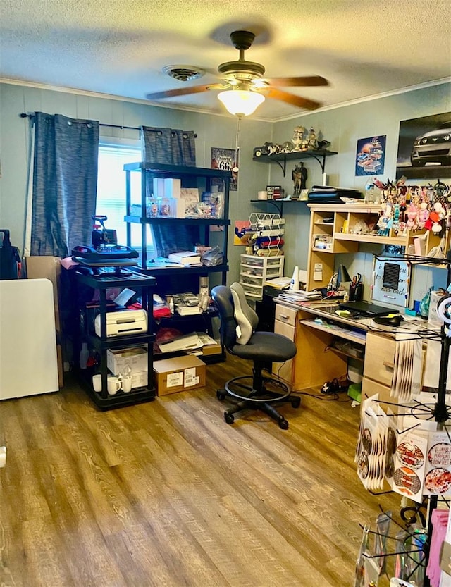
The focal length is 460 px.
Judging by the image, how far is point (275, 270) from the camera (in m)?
4.58

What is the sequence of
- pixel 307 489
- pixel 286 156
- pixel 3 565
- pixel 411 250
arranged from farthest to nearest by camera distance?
pixel 286 156 > pixel 411 250 > pixel 307 489 > pixel 3 565

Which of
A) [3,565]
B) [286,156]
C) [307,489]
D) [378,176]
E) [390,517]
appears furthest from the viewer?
[286,156]

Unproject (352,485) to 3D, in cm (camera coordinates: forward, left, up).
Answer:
(248, -69, -104)

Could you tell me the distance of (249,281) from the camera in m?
4.65

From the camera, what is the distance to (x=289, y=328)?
3.68 m

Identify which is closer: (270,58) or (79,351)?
(270,58)

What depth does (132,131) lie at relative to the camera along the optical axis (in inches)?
159

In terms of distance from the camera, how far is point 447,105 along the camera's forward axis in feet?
10.1

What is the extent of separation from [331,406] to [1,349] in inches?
97.4

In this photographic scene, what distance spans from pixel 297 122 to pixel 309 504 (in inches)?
135

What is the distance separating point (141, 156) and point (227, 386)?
214 centimetres

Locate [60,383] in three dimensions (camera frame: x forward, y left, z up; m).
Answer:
(3.64, 1.31, -0.72)

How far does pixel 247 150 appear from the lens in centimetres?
465

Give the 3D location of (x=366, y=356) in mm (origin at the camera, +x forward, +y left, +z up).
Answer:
(3070, -941, -420)

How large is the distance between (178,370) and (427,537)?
248cm

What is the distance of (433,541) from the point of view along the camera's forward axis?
1235 mm

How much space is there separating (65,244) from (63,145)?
790mm

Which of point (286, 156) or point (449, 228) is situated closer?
point (449, 228)

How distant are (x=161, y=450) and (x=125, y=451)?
0.21m

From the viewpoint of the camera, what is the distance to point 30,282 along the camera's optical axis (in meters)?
3.45

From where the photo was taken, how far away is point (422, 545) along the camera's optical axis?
141cm

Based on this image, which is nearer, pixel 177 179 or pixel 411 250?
pixel 411 250
